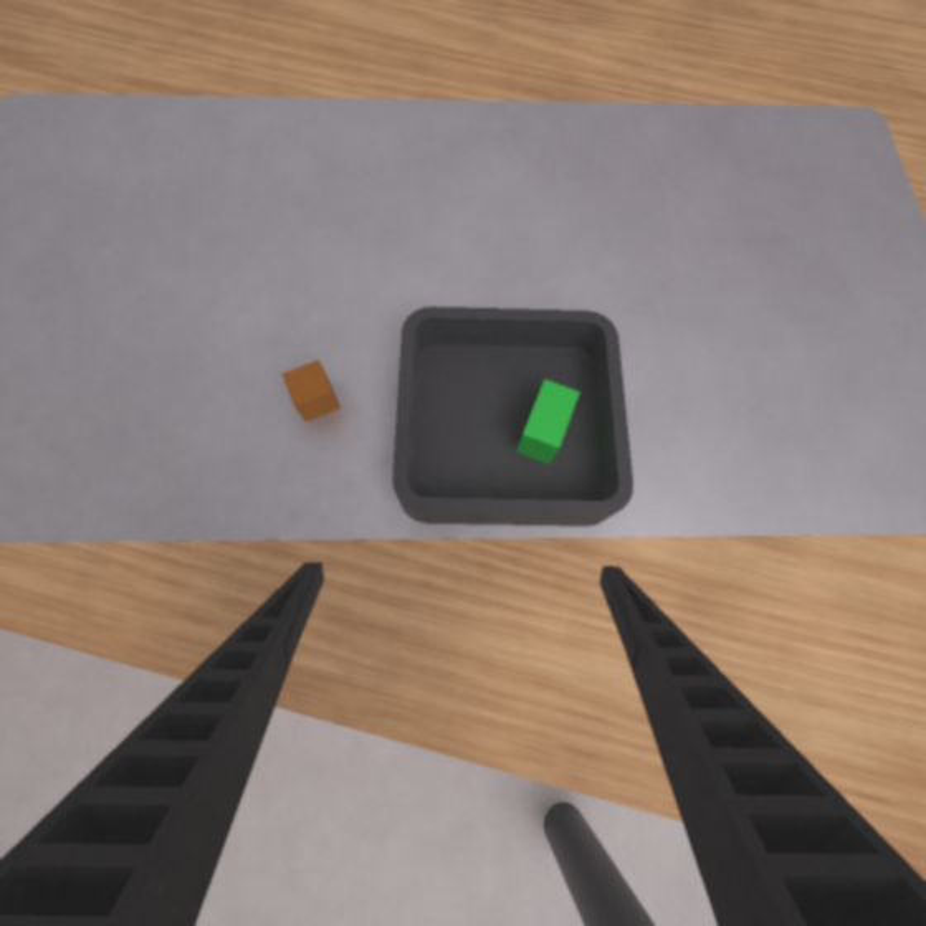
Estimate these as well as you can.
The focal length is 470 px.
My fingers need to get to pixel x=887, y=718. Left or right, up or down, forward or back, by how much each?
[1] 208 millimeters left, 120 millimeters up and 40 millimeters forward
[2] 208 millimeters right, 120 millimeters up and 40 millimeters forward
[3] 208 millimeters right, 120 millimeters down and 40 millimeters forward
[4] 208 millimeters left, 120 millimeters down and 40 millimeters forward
[3] 208 millimeters right, 120 millimeters down and 40 millimeters forward
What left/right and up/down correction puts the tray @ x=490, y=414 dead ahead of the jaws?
15 millimeters right and 1 millimeter up
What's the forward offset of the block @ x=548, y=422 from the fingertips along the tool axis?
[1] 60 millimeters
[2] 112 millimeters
[2] 112 millimeters
